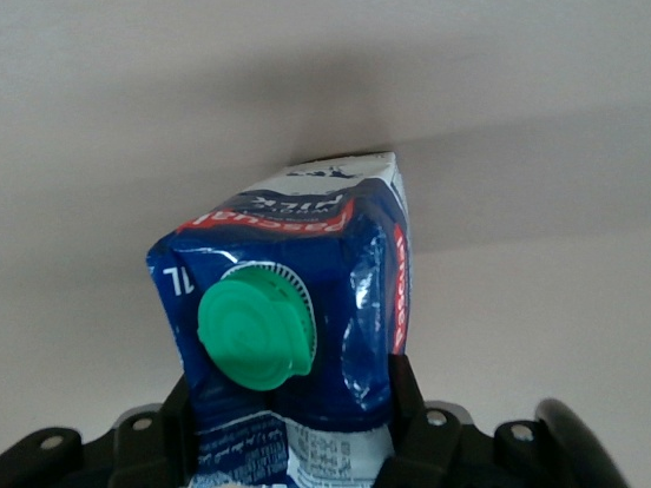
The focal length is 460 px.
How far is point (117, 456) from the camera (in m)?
0.10
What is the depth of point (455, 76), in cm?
26.5
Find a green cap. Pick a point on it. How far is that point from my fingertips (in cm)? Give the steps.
Where the fingertips would meet: at (300, 373), depth ≈ 16.4 cm
Green cap: at (255, 331), depth ≈ 10.7 cm
Forward = object depth - fingertip depth = 10.7 - 16.4 = -5.7 cm
Right of the fingertips ≈ -0.7 cm
Down from the fingertips ≈ -3.0 cm
Straight-line distance = √(forward² + right² + down²) = √((-5.7)² + (-0.7)² + (-3.0)²) = 6.5 cm
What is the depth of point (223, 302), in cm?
10.6
